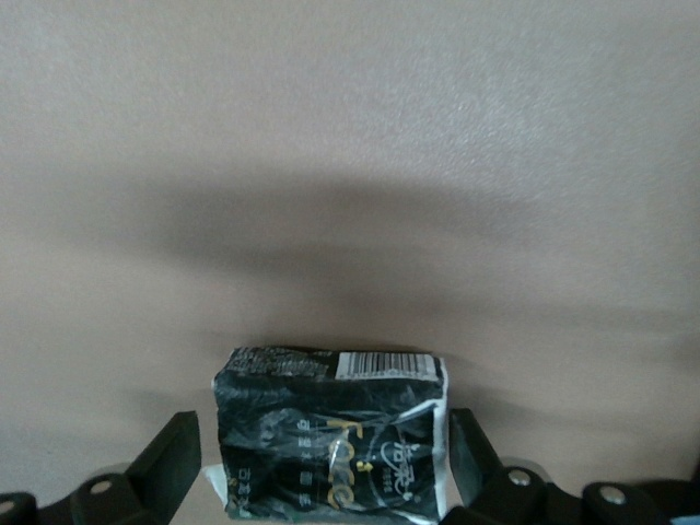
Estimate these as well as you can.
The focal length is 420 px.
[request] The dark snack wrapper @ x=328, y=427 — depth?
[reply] Looks like 133 mm.
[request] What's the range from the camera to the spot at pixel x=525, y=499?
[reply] 96 mm, roughly.
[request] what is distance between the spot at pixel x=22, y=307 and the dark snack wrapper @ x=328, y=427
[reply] Looks like 125 mm.
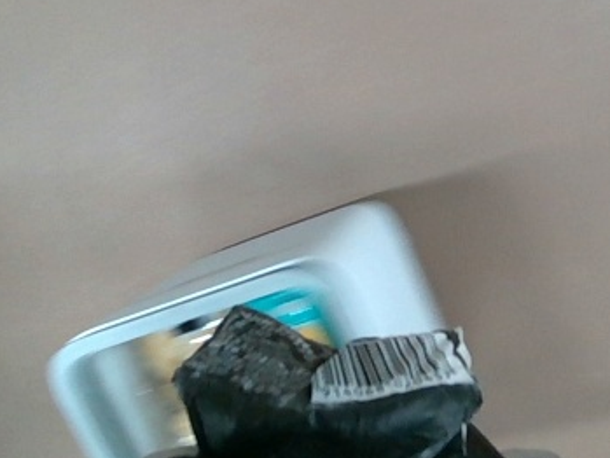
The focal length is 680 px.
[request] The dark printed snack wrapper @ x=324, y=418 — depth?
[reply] Looks like 106 mm.
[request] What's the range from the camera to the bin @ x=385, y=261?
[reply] 345 mm, roughly.
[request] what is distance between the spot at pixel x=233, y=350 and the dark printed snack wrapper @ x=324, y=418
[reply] Looks like 23 mm.
